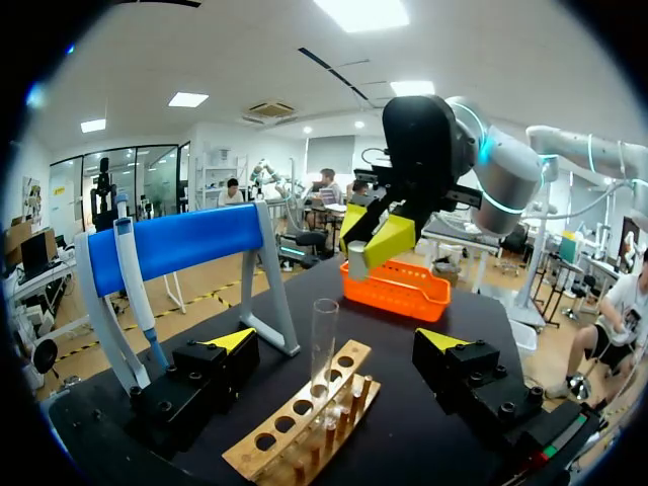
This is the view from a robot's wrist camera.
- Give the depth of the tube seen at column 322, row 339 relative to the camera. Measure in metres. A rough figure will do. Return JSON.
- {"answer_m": 0.17}
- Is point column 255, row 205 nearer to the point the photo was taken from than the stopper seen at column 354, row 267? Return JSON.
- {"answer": false}
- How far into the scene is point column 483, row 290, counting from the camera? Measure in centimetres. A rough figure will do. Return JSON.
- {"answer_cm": 205}
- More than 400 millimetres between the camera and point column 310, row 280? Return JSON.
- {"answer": true}
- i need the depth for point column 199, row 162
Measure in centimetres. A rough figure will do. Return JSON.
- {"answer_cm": 370}
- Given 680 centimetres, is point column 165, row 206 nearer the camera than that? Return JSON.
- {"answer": true}
